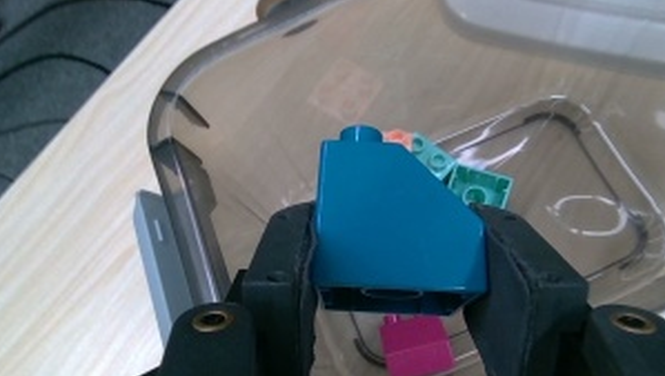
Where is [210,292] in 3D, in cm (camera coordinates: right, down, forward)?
(-4.1, 3.5, 16.3)

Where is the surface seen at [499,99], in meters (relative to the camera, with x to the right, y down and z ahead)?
(0.106, -0.056, 0.307)

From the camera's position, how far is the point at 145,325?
295 millimetres

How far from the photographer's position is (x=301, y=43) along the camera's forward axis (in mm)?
210

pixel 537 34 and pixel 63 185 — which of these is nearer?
pixel 537 34

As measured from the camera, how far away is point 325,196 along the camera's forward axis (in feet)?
0.35

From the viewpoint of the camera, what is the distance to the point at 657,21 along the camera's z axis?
0.30 m

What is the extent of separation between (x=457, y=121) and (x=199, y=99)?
0.555 ft

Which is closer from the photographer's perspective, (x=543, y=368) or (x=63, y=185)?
(x=543, y=368)

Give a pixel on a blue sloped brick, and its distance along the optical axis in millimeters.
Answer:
[396,221], 99 millimeters

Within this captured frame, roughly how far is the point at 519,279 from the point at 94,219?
321 millimetres

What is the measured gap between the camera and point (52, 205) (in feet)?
1.13

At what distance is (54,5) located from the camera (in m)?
1.38

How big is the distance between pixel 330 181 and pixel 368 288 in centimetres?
2.9

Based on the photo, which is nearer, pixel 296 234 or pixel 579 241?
pixel 296 234

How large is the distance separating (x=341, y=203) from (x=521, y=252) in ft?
0.13

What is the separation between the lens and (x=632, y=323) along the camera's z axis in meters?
0.07

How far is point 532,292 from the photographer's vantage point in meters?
0.07
